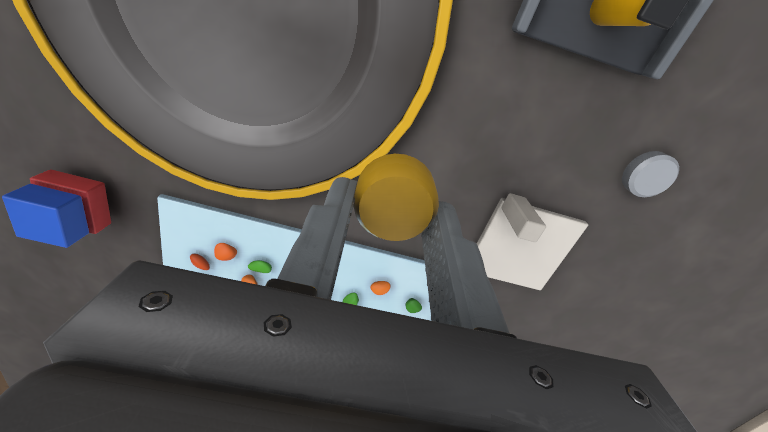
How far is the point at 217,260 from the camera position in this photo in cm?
36.8

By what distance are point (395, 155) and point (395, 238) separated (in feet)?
0.117

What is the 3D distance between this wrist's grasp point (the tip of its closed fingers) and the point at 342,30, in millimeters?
173

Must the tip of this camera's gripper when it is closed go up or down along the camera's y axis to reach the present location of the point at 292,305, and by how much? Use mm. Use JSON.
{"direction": "down", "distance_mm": 21}

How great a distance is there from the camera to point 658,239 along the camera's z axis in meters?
0.342

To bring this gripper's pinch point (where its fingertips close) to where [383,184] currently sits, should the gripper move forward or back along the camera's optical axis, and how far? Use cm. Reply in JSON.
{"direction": "back", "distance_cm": 2.5}

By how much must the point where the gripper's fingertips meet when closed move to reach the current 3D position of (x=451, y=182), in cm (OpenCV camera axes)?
(6.3, -2.9, 16.5)

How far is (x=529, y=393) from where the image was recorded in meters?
0.058

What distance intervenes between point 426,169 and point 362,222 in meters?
0.035

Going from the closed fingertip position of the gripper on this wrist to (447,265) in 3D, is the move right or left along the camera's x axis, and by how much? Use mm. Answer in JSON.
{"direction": "right", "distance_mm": 18}

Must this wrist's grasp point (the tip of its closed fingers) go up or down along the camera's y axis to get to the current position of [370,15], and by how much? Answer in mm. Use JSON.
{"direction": "up", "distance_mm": 144}

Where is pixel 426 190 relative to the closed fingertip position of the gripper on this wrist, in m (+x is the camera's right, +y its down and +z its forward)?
(0.014, -0.006, -0.024)

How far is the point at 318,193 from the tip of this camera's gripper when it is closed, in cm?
19.0

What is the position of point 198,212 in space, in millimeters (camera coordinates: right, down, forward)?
(-192, -4, 336)

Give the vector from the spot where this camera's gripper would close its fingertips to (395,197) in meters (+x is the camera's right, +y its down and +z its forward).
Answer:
(0.001, -0.004, -0.022)

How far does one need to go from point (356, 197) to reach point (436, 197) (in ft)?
0.108

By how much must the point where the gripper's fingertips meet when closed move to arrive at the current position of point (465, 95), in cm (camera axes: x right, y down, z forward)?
(6.6, -9.9, 12.3)

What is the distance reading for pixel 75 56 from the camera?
0.843 ft

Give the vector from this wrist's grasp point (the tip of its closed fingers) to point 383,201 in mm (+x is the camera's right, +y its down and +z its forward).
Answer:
(-3, -2, -21)

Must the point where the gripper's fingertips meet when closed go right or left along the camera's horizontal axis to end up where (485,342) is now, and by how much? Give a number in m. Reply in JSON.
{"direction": "right", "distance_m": 0.017}
